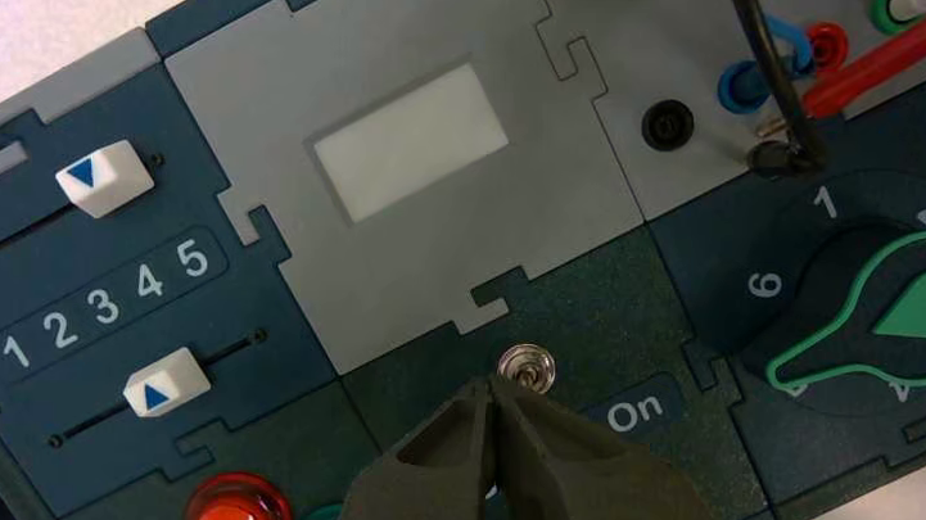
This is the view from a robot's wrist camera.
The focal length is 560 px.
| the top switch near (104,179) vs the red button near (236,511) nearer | The top switch |
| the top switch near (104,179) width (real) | 2.0 centimetres |
